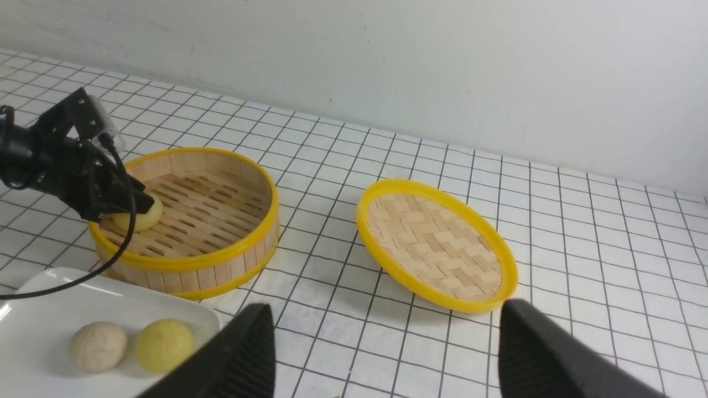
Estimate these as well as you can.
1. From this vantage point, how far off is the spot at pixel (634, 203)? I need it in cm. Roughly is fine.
81
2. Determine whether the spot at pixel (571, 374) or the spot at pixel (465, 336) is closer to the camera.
spot at pixel (571, 374)
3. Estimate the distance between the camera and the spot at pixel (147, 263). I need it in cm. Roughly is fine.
55
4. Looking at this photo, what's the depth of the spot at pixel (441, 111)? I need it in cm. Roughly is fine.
86
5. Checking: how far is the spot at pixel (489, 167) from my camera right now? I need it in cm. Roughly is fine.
85
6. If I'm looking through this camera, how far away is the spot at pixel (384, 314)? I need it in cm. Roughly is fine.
60
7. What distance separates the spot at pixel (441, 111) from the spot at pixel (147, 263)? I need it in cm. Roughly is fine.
53
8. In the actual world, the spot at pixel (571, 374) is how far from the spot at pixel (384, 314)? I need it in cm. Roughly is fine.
53
